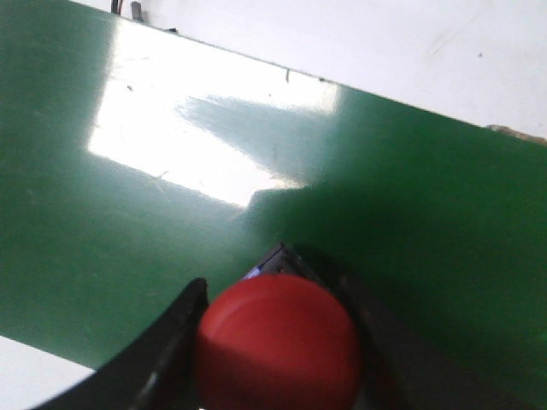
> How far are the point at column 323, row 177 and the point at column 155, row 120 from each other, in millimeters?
Close to 75 millimeters.
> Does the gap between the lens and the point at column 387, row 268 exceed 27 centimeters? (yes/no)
No.
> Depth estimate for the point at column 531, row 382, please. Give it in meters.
I'd say 0.17 meters.
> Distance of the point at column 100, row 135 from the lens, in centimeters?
Around 18 centimeters.
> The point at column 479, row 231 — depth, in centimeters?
About 17 centimeters.
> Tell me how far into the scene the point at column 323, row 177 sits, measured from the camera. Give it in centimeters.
It's roughly 18 centimeters from the lens.
